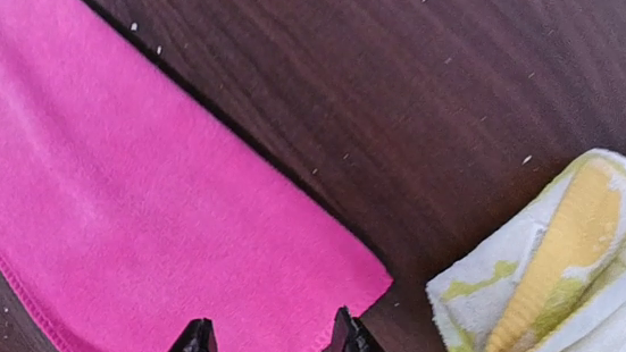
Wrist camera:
Cropping away the half of the image with the part of the pink cloth near (x=131, y=220), which half would be kept, right or left? -> right
Pulling the towel near (x=529, y=311) toward the side edge of the photo it's farthest from: left or right? -> left
For someone being photographed and looking back at this camera, is the towel near (x=529, y=311) on their left or right? -> left
